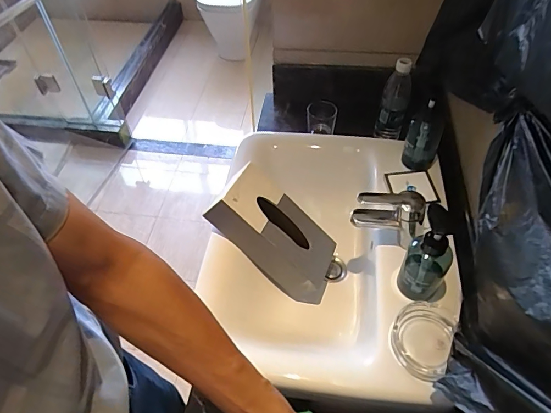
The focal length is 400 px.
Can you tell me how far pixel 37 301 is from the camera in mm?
285

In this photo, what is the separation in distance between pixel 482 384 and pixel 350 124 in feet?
2.716

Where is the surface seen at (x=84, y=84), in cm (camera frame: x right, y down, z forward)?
(-92.1, -59.1, 192.5)

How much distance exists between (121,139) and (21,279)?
6.409ft

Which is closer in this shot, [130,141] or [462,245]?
[462,245]

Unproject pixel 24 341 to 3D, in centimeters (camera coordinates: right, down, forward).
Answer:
(-17.3, 9.3, 27.5)

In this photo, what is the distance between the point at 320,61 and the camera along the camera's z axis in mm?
1079

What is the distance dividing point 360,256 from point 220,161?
1318 millimetres

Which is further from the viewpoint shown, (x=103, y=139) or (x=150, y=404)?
(x=103, y=139)

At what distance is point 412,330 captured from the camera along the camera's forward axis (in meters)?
0.622

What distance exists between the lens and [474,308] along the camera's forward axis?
21.52 inches

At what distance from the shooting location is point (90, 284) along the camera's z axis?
1.197ft

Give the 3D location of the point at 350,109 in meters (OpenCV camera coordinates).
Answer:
(0.214, -0.280, 1.143)

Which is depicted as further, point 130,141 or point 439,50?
point 130,141

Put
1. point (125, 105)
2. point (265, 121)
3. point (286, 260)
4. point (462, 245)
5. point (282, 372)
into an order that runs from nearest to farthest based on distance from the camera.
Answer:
point (282, 372)
point (286, 260)
point (462, 245)
point (265, 121)
point (125, 105)

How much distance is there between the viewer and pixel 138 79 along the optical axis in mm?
2393

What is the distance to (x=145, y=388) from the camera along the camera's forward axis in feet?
1.764

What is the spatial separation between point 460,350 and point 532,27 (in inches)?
15.39

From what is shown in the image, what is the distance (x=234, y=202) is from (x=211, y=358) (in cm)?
31.6

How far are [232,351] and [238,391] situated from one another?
0.137ft

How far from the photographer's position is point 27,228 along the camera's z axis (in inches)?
10.95

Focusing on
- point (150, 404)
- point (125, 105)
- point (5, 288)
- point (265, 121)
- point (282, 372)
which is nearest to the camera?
point (5, 288)

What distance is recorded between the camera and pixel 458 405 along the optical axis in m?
0.485
